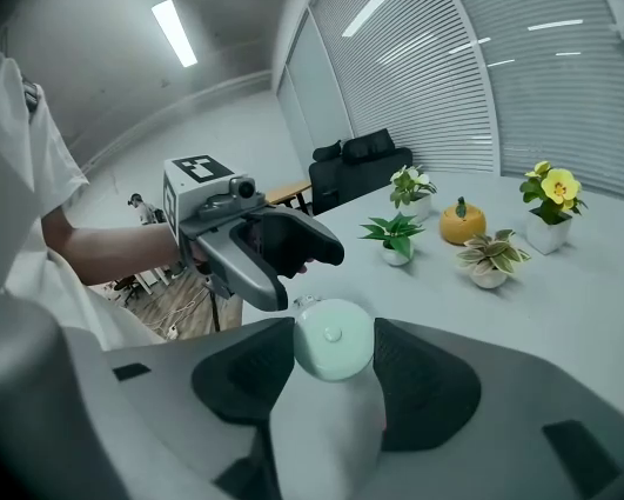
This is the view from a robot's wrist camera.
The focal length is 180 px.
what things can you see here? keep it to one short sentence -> some small potted plants, a pumpkin-like object, two grippers, a table, black office chairs and window blinds.
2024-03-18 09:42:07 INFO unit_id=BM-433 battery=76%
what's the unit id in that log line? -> BM-433
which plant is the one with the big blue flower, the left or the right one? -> the right one, but its flower is yellow
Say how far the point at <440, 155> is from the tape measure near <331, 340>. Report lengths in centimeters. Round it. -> Straight line: 102 centimeters.
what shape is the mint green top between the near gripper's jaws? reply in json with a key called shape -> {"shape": "round"}
